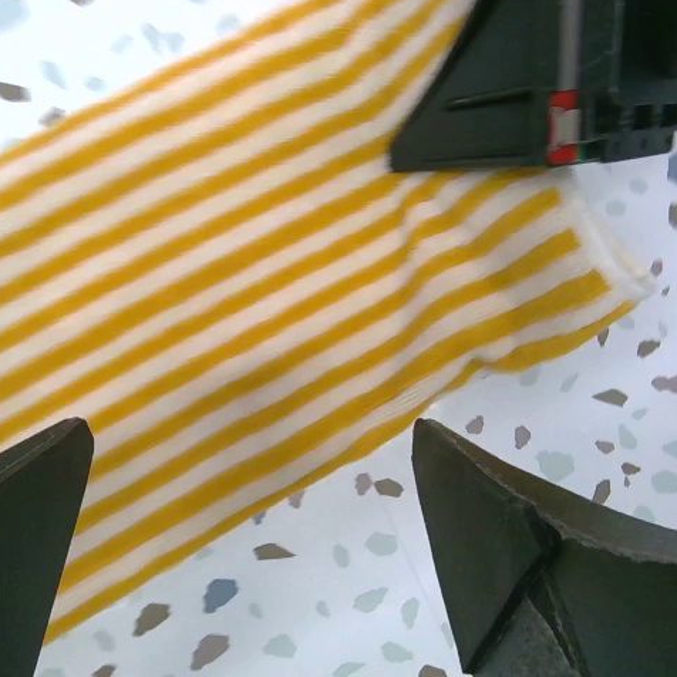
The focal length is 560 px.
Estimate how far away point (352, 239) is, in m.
0.257
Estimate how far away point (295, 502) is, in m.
0.256
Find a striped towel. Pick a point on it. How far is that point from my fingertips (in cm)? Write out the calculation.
Where the fingertips would meet: at (248, 432), depth ≈ 14.8 cm
Striped towel: at (199, 270), depth ≈ 25.0 cm
Forward = object depth − fingertip depth = 25.0 − 14.8 = 10.2 cm
Right of the fingertips ≈ -2.8 cm
Down from the fingertips ≈ -5.6 cm
Total distance = √(forward² + right² + down²) = √(10.2² + (-2.8)² + (-5.6)²) = 12.0 cm
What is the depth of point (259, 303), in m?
0.253
